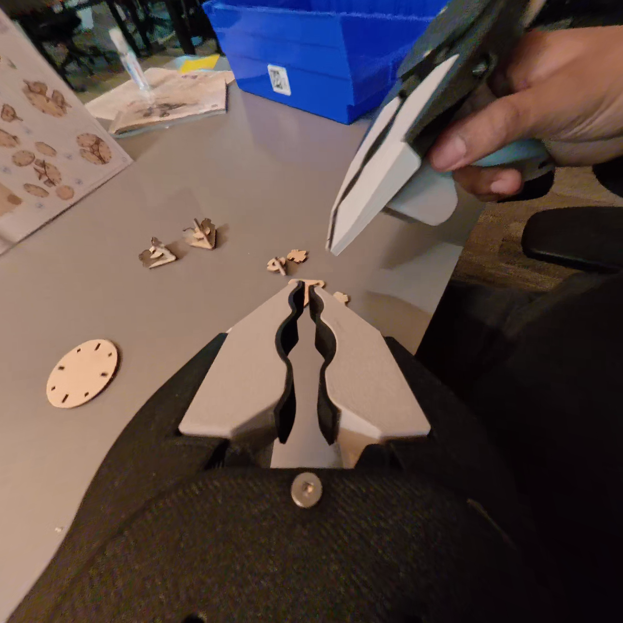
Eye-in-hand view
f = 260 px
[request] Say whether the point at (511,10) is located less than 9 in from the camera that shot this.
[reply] yes
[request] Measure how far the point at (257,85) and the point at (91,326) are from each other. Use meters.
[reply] I get 0.435 m.
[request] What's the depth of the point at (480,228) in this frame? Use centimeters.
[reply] Estimated at 113.0 cm.
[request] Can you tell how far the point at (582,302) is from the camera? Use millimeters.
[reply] Estimated at 164 mm.
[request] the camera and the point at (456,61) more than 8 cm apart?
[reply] yes
